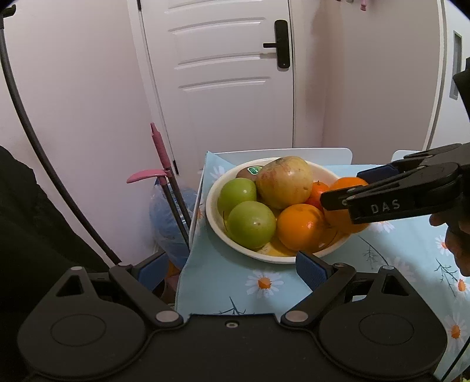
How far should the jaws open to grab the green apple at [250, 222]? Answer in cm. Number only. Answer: 5.2
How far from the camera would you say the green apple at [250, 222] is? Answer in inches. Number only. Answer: 8.9
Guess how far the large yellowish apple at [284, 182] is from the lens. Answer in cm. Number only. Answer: 24.7
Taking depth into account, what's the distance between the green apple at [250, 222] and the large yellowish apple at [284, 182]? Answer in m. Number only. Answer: 0.064
